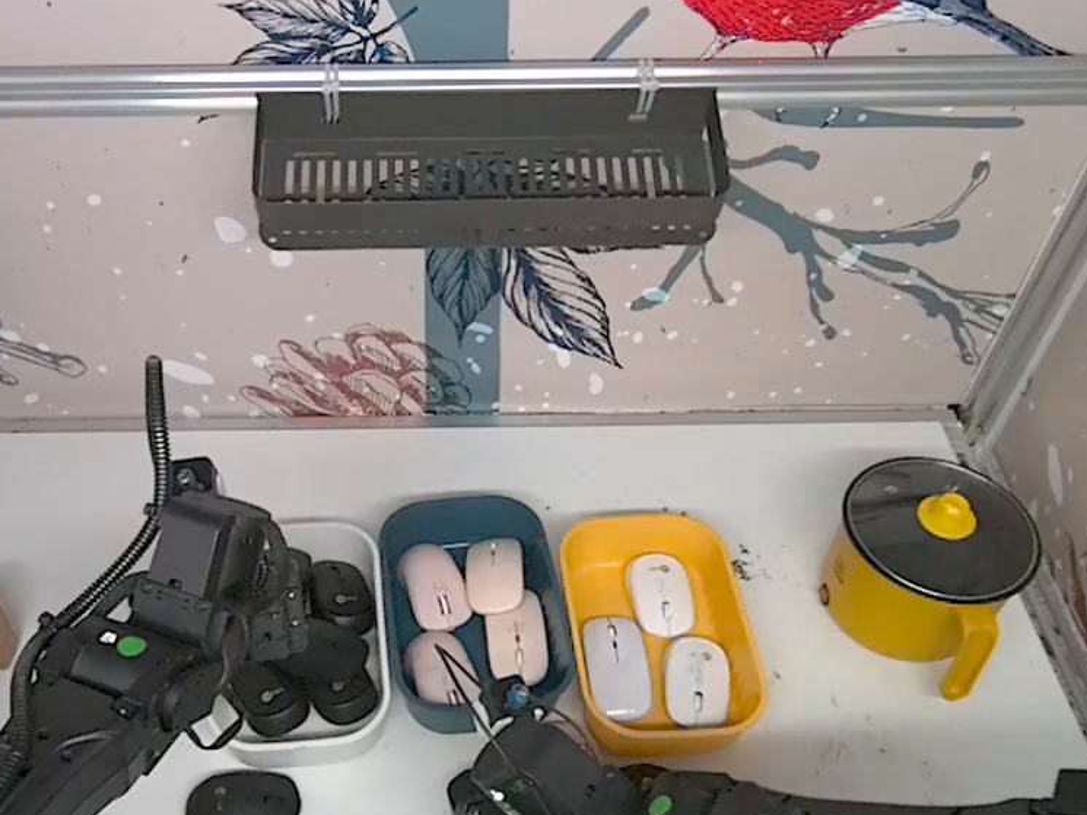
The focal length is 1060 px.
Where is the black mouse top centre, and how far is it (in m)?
(342, 691), 0.972 m
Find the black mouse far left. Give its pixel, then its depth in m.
(222, 805), 0.904 m
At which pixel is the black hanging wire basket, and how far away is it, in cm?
(438, 169), 106.9 cm
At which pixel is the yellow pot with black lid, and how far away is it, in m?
(921, 559), 0.960 m
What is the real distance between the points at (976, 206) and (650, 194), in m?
0.38
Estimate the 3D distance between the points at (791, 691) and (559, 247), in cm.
50.8
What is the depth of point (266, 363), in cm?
122.7
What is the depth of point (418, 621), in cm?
103.9
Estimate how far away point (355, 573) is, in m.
1.08
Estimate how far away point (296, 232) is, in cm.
93.2
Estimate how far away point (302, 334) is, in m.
1.20
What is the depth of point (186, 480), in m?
0.72
